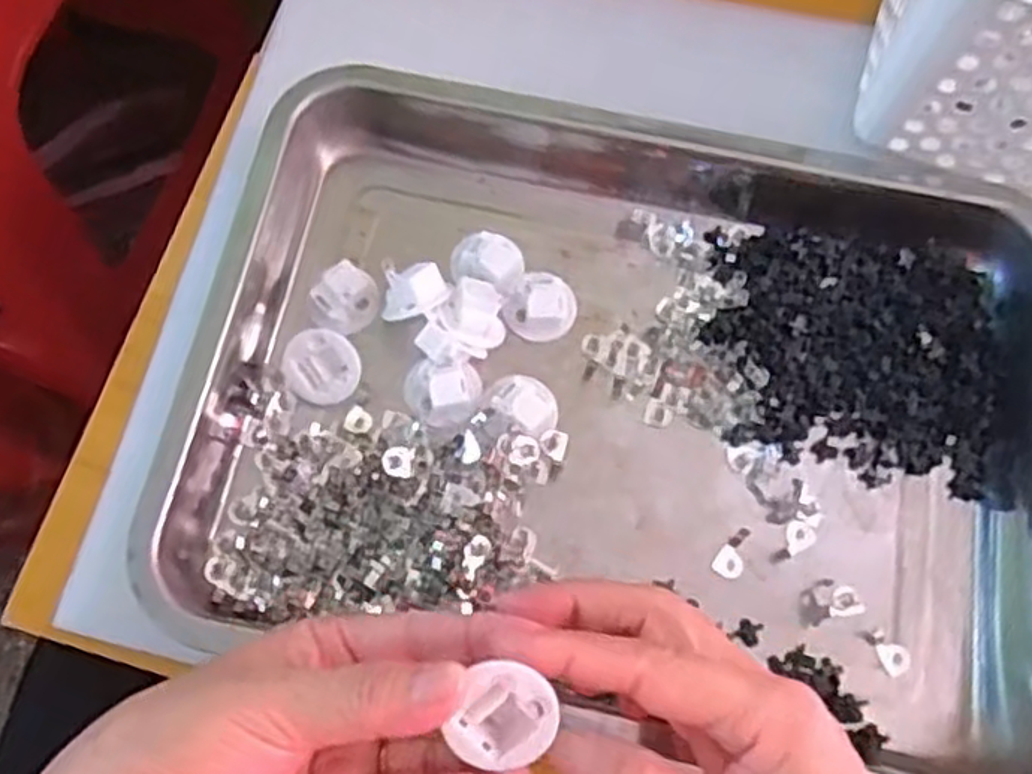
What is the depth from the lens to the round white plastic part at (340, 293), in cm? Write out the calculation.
Edge pixels: (361, 268), (320, 326)
Actual size parallel to the image plane ≈ 3.4 cm
Size in pixels = √((361 − 320)² + (326 − 268)²) = 71 px
Focal length ≈ 930 px
Distance from the camera = focal length × actual size / size in pixels = 930 × 3.4 / 71 = 44.5 cm
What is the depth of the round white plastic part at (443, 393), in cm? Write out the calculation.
Edge pixels: (403, 392), (483, 392)
Actual size parallel to the image plane ≈ 3.6 cm
Size in pixels = 483 − 403 = 80 px
Distance from the camera = focal length × actual size / size in pixels = 930 × 3.6 / 80 = 41.9 cm
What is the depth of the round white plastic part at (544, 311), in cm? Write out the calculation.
Edge pixels: (502, 309), (577, 309)
Actual size parallel to the image plane ≈ 3.6 cm
Size in pixels = 577 − 502 = 75 px
Distance from the camera = focal length × actual size / size in pixels = 930 × 3.6 / 75 = 44.6 cm
